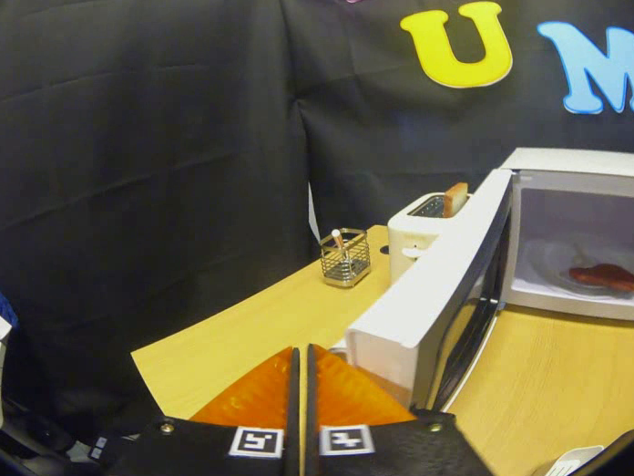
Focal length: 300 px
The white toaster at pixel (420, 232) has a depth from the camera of 41.8 cm.
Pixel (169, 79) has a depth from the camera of 68.7 cm.
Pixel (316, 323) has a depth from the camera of 50.6 cm.
